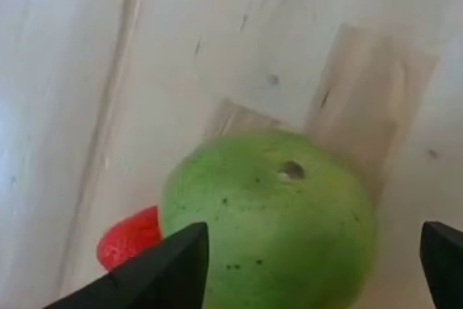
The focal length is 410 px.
Q: Suppose we store range-from-camera for the red strawberry @ (130, 238) and the green round fruit @ (270, 244). Which gets the minimum of the two ranges, the green round fruit @ (270, 244) or the red strawberry @ (130, 238)?
A: the green round fruit
Q: Drawing a vertical line through the green round fruit @ (270, 244), how many of the red strawberry @ (130, 238) and the green round fruit @ (270, 244) lie strictly to its left in the picture: none or one?
A: one
Q: Excluding the object nearer the left edge of the view, which one remains, the red strawberry @ (130, 238) or the green round fruit @ (270, 244)?
A: the green round fruit
